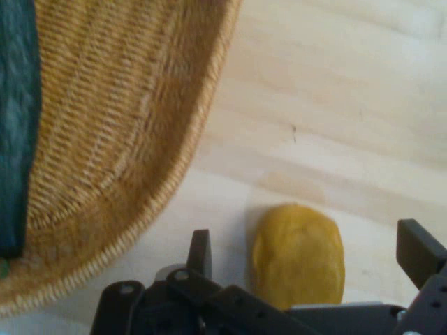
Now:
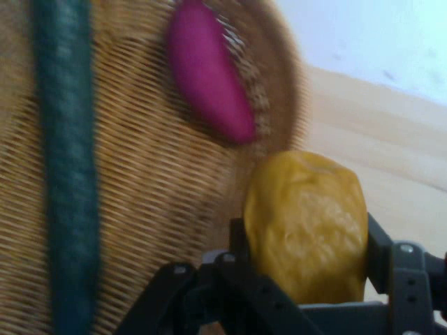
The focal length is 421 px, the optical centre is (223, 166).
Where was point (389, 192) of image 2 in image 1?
[350, 34]
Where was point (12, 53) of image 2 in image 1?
out of view
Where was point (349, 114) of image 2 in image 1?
out of view
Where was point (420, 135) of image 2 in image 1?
out of view
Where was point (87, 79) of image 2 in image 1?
out of view
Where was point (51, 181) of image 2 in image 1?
out of view
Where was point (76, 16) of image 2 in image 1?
out of view
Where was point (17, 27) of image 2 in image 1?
out of view
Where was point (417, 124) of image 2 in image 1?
out of view
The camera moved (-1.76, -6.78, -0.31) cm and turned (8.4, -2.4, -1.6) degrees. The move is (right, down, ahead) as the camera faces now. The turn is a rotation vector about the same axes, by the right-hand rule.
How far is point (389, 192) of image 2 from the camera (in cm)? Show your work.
Match in image 1: (350, 34)
Lens distortion: small
With the camera's turn undone = (350, 34) rotated by (-8.4, 2.4, 1.6) degrees = (368, 102)
Disparity in y = 102 − 192 = -90 px
Pixels from centre = 102 − 166 = -64 px
Depth = (focal length × move down − pixels from centre × move ahead) / disparity = (421 × (-6.78) − (-64) × (-0.31)) / (-90) = (-2854.38 − 19.84) / (-90) = -2874.22 / (-90) = 31.9 cm
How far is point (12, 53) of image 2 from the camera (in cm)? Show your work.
Match in image 1: out of view, so can't triangulate
Estimated depth ≈ 32.9 cm
